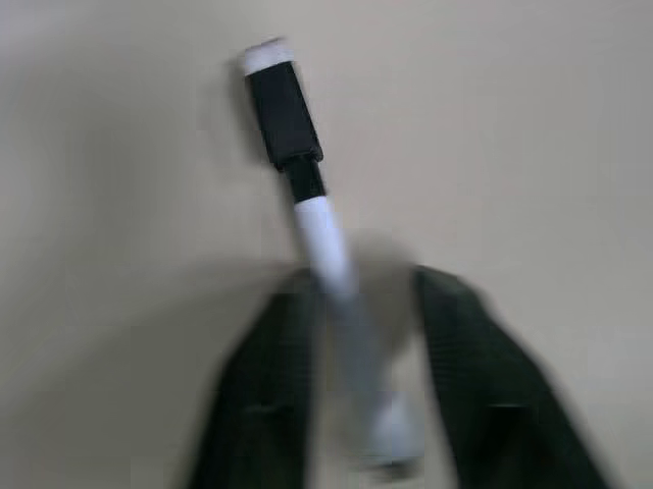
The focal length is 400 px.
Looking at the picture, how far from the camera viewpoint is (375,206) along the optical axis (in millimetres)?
99

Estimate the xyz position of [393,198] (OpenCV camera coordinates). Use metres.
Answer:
(0.016, -0.012, 0.099)

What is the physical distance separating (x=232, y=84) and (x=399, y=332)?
76 mm

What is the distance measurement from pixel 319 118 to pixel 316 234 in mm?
30

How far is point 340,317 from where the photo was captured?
8.9 centimetres

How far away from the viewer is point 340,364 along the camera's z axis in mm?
91

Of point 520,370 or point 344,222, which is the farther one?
point 344,222

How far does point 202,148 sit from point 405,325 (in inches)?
2.70

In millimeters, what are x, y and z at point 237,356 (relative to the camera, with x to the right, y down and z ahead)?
(-15, 18, 68)

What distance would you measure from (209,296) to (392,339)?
47mm

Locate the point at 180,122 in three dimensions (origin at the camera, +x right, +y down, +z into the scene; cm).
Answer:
(-3.8, -3.2, 10.5)

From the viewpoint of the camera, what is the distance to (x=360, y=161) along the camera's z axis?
100 millimetres

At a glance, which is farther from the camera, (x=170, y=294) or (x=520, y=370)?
(x=170, y=294)

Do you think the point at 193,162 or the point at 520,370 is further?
the point at 193,162

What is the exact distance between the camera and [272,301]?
0.08 metres

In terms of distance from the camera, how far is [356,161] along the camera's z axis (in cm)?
10.0

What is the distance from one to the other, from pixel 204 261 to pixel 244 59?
0.171 feet

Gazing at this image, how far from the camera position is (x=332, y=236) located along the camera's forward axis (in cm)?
9.8

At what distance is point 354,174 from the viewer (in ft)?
0.33

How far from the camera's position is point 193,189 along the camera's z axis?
4.09 inches
